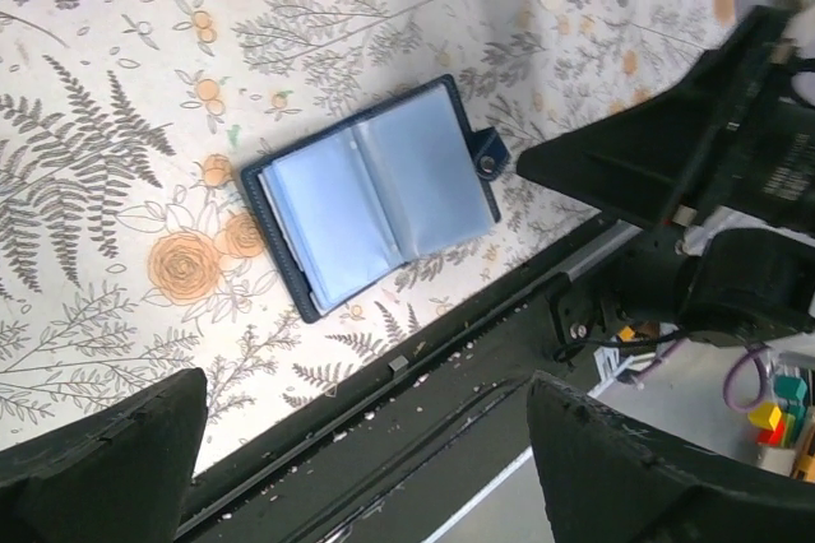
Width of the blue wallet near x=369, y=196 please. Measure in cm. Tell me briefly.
A grasp on the blue wallet near x=369, y=196 requires a jaw opening of about 9.9 cm.
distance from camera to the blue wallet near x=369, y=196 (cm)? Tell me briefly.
From where the picture was taken, the blue wallet near x=369, y=196 is about 35.2 cm away.
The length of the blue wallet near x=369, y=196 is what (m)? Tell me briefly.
Physically, the blue wallet near x=369, y=196 is about 0.164 m in length.
